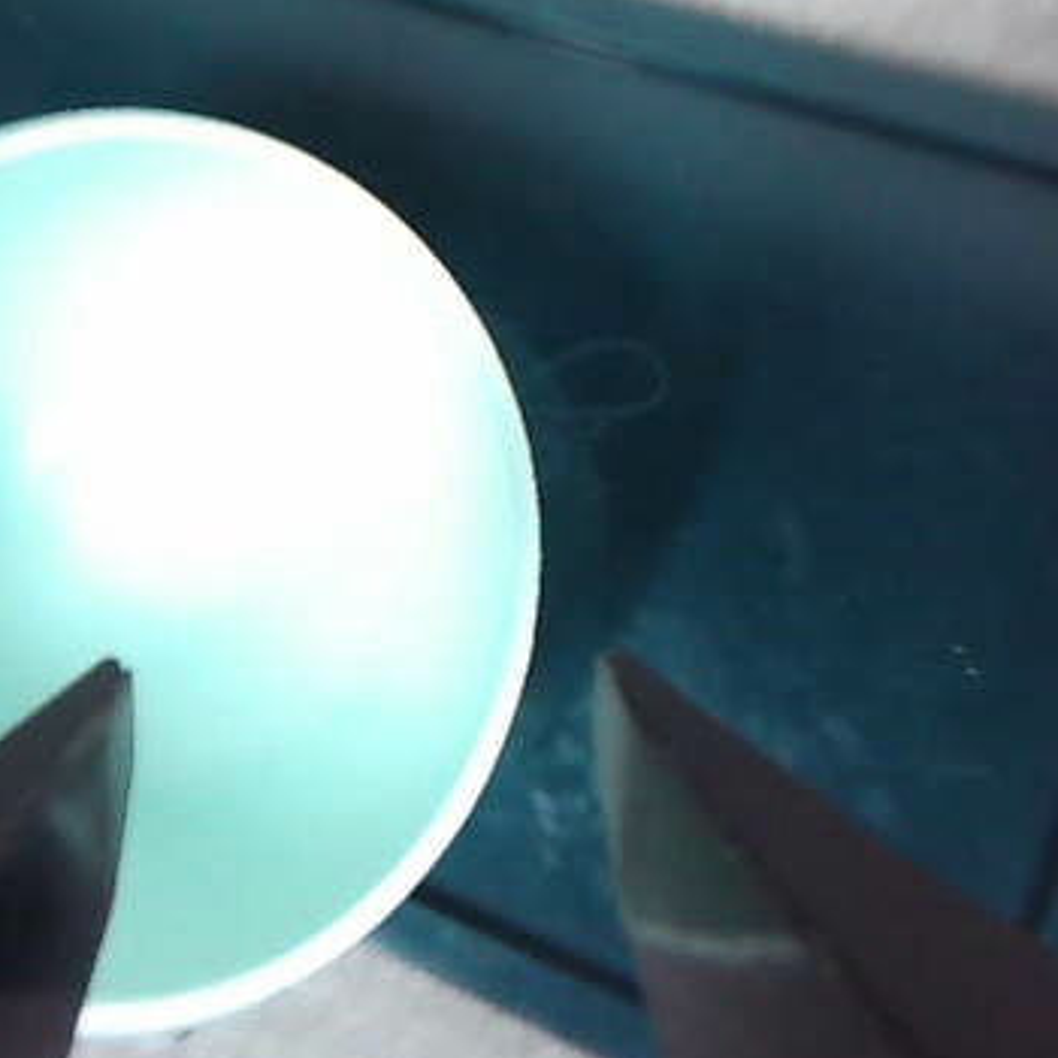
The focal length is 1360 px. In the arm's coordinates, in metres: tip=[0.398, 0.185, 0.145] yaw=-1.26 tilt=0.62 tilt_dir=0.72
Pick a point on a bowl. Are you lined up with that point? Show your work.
Bowl: at (107, 563)
Going straight down, the gripper lands at: (473, 685)
Offset right in the image ≈ -0.074 m
Offset up in the image ≈ 0.018 m
Image right, in the arm's axes = (cos(yaw), sin(yaw)) = (cos(-1.26), sin(-1.26)) = (0.306, -0.952)
Image up, in the arm's axes = (-sin(yaw), cos(yaw)) = (0.952, 0.306)
Move = offset right × image right + offset up × image up = -0.074 × (0.306, -0.952) + 0.018 × (0.952, 0.306) = (-0.006, 0.076) m
Goal = tip + move = (0.398, 0.185) + (-0.006, 0.076) = (0.392, 0.261) m
Length of the move = √((-0.006)² + 0.076²) = 0.076 m
Lined up (within 0.02 m)? 0.076 ≥ 0.02, so no
